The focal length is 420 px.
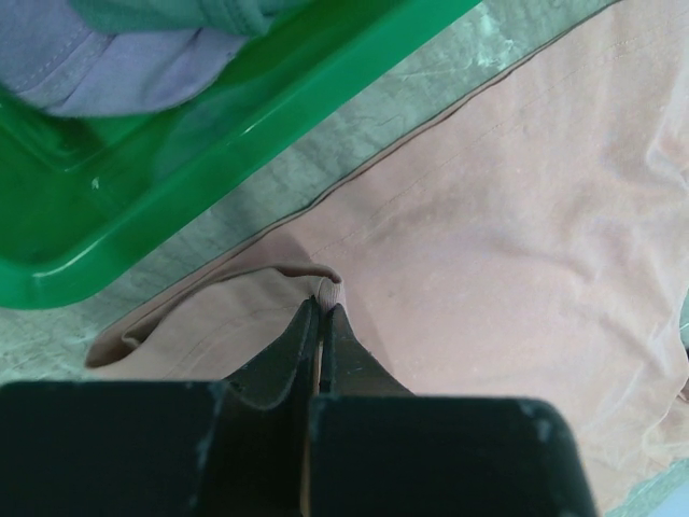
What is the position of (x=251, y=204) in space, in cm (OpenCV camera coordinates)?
(-3.7, -2.3, 16.9)

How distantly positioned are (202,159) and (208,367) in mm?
112

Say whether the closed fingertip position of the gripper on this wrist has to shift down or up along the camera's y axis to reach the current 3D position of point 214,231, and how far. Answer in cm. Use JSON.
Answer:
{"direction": "up", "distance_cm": 3.0}

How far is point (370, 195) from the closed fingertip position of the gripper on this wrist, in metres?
0.066

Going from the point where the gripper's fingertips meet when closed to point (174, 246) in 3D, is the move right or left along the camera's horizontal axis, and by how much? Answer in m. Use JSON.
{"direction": "left", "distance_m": 0.059}

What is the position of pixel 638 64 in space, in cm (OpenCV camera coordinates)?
(16.4, -10.9, 23.0)

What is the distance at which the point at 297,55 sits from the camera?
12.6 cm

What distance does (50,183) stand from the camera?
127 mm

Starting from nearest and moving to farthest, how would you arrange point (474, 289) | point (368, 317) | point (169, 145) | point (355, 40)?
point (355, 40)
point (169, 145)
point (368, 317)
point (474, 289)

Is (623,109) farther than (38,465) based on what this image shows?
Yes

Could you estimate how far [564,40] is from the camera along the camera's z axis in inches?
7.90

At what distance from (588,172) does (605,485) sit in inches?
17.63

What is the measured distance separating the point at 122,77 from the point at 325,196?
0.088 meters

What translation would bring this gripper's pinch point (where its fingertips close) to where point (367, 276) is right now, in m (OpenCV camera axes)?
(0.018, -0.010, 0.061)

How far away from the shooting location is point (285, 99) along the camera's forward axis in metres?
0.097

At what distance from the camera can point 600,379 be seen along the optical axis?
0.372m

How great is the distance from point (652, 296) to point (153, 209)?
37.2 centimetres

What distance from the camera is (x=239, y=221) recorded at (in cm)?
17.0

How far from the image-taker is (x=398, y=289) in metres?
0.223

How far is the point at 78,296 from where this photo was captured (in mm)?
95

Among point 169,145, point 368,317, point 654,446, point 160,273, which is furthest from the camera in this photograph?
point 654,446

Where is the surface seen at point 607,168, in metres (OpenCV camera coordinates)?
(0.164, -0.057, 0.258)

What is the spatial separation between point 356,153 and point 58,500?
0.165 m

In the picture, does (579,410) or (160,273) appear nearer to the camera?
(160,273)

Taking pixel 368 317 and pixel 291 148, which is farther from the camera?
pixel 368 317

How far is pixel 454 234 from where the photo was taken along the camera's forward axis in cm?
22.3
